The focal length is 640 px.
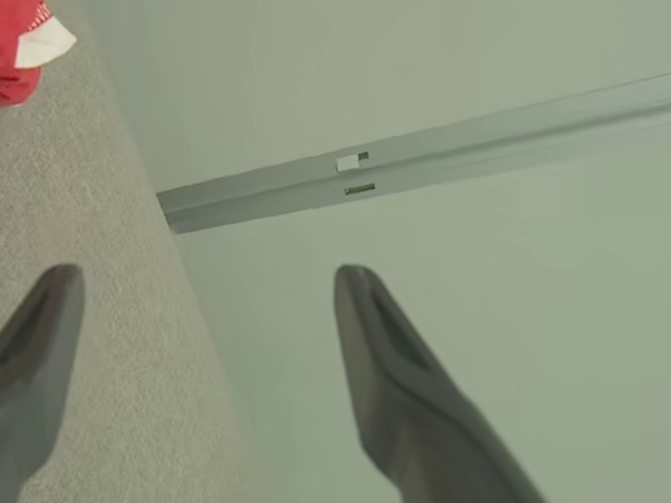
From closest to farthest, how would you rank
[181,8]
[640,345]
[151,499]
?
[151,499] → [181,8] → [640,345]

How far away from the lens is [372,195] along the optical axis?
69.0 cm

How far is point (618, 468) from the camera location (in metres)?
0.847

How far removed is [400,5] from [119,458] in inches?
19.24

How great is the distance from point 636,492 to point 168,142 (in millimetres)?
715

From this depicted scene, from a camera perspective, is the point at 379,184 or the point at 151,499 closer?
the point at 151,499

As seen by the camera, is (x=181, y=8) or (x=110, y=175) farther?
(x=181, y=8)

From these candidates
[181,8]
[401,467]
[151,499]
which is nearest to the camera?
[401,467]

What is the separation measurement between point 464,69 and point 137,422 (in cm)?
47.2

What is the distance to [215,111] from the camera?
669 millimetres

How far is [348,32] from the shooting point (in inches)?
24.48

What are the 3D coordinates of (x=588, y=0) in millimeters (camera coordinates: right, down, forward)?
(216, -218, 599)

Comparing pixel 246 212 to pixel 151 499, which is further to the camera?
pixel 246 212

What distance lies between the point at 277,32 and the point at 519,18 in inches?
8.57

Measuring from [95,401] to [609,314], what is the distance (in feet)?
2.036

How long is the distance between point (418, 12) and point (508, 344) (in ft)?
1.245

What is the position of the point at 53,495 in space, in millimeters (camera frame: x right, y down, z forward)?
(-105, 93, 221)

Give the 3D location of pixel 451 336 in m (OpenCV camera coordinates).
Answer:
(0.129, 0.097, 0.763)

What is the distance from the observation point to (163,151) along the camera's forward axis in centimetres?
69.5

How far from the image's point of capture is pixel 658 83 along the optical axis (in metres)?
0.629

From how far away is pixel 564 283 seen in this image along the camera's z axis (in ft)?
2.396

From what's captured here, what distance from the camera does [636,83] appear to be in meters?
0.632

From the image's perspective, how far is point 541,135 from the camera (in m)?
0.657
